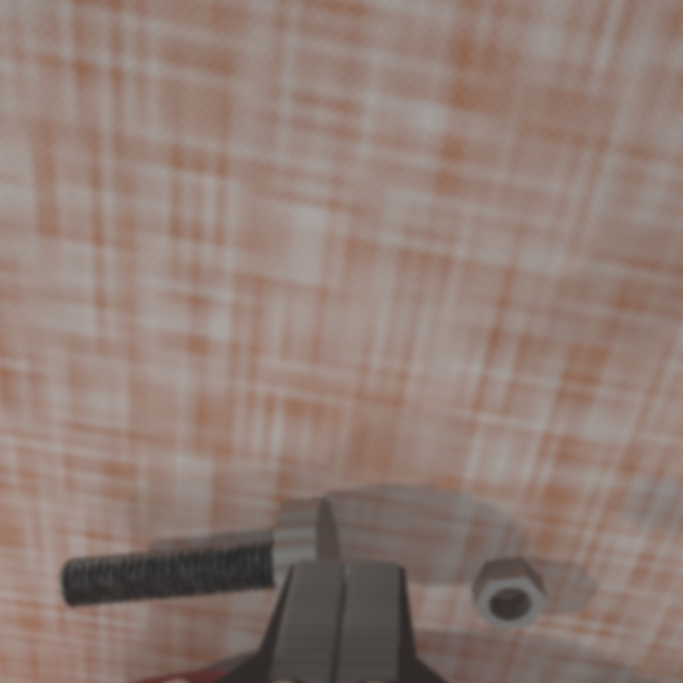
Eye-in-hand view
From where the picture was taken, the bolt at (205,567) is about 15.4 centimetres away.
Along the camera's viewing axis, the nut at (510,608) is 16.7 centimetres out.
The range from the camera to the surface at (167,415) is 16.3 centimetres.
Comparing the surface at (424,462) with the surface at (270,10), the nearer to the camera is the surface at (270,10).
